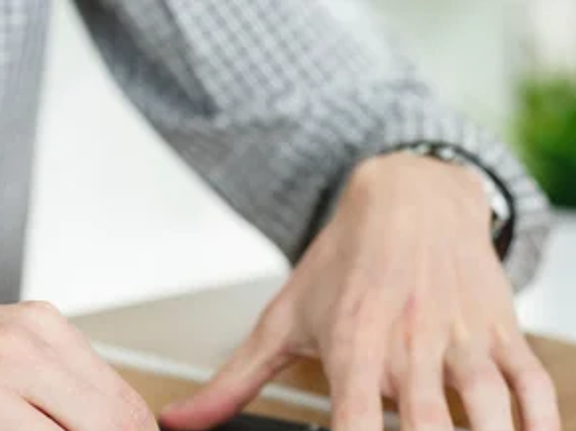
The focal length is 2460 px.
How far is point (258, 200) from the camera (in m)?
0.92
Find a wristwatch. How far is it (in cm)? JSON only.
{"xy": [487, 186], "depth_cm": 84.4}
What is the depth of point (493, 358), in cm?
72.5
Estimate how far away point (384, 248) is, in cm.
75.1
